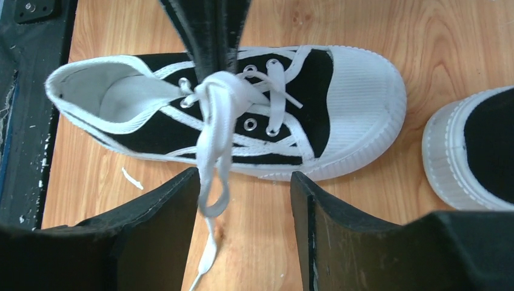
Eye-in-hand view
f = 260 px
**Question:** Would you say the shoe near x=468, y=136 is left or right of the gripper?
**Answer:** right

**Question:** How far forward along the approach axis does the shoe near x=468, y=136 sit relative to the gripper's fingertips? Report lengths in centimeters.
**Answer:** ~0.7 centimeters

